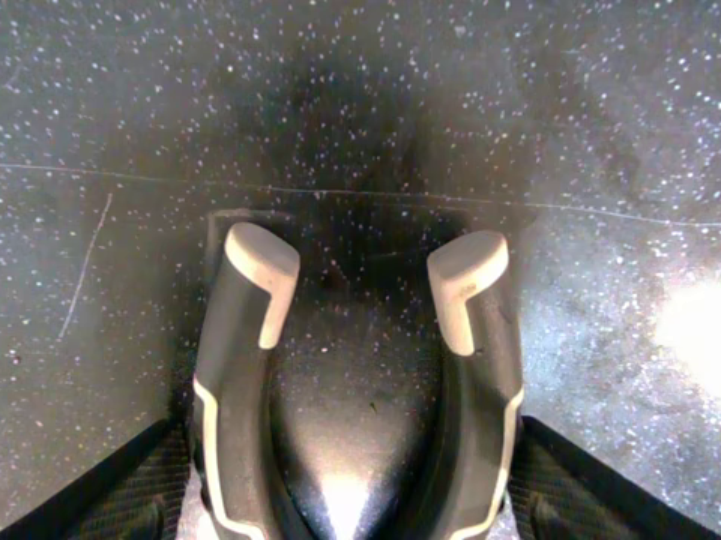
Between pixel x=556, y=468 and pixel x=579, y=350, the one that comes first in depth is pixel x=556, y=468.
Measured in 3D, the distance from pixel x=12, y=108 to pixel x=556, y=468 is 0.104 meters.
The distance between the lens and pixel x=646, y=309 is 0.097 meters.
